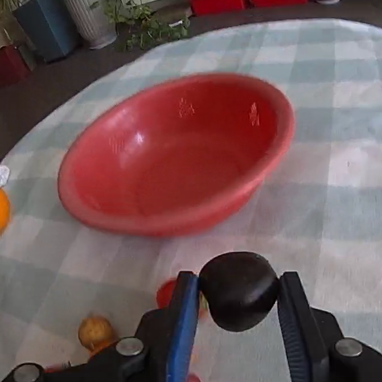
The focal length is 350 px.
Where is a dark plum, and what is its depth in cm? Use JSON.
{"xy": [238, 291], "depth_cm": 11.3}
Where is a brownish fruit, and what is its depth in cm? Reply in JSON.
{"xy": [96, 330], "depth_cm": 20.2}
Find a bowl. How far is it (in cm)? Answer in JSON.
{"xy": [173, 163], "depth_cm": 33.0}
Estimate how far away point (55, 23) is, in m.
2.05
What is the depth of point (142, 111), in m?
0.33
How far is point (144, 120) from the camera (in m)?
0.34
